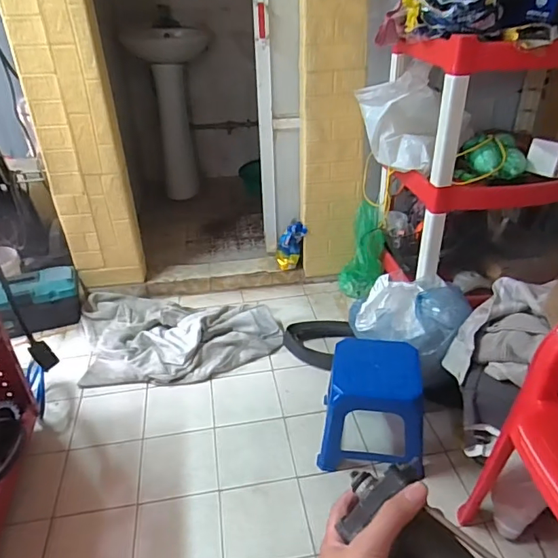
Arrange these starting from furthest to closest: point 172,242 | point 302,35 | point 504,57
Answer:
point 172,242, point 302,35, point 504,57

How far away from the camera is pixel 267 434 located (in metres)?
1.334

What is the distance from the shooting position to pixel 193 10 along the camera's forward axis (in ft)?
7.098

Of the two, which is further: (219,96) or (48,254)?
(219,96)

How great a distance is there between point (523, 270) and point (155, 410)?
124.3cm

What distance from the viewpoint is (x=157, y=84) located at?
219.6 centimetres

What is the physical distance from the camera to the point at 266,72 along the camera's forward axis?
156.2cm

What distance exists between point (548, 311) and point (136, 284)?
134.7 centimetres

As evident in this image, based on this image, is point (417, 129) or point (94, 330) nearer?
point (417, 129)

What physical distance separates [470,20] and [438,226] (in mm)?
492

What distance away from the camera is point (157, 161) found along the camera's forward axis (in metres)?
2.446

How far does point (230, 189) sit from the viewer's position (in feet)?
7.991

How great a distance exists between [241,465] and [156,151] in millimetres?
1696

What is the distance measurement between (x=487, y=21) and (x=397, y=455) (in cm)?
103.9

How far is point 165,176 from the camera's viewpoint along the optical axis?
2448mm

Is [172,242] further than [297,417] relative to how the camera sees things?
Yes

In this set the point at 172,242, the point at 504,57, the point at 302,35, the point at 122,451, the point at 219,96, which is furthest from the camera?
the point at 219,96

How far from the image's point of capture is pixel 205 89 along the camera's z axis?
2.387 m

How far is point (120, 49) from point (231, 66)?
0.515m

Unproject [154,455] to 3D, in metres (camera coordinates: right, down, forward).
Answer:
(-0.332, 0.469, 1.291)

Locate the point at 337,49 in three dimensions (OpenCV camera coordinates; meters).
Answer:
(0.174, -0.680, 1.438)

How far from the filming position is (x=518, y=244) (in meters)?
1.619

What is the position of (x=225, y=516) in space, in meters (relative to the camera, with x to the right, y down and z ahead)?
(-0.126, 0.554, 1.128)
